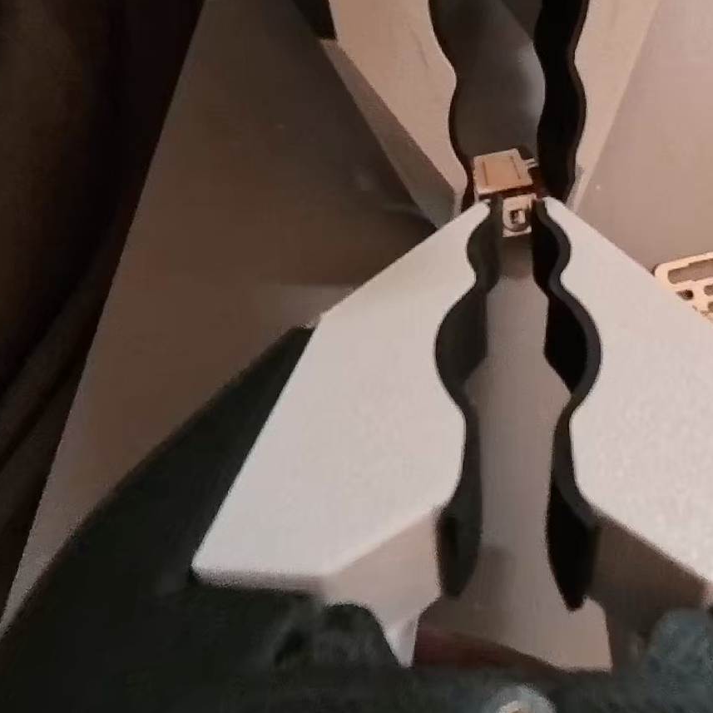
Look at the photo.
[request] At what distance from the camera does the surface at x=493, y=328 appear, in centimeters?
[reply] 17.3
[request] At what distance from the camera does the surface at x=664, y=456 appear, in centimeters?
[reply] 7.2
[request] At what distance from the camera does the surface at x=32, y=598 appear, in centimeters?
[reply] 7.6
